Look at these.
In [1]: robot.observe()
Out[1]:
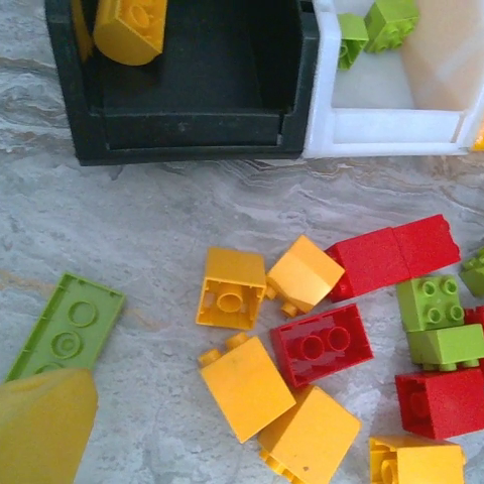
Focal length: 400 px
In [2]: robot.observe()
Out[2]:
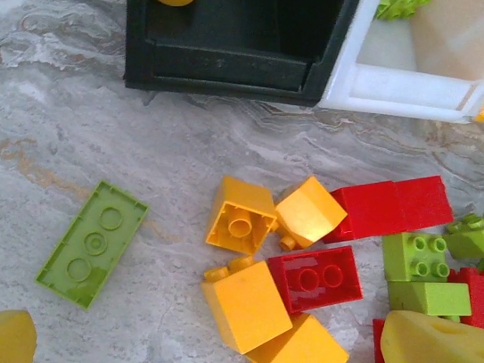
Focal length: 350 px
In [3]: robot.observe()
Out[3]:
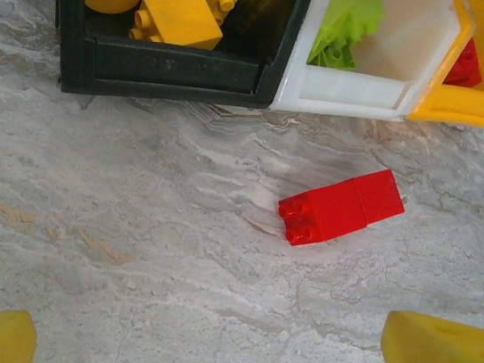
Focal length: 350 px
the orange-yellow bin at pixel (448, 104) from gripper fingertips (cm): 28.0
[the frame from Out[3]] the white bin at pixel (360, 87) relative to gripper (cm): 10.2 to the right, 3.9 up, 17.4 forward
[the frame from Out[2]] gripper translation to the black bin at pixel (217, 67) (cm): 0.5 to the right, 5.4 up, 14.3 forward
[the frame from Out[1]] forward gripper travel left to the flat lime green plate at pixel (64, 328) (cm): 8.8
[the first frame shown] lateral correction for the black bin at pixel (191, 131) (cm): 5.3 to the left
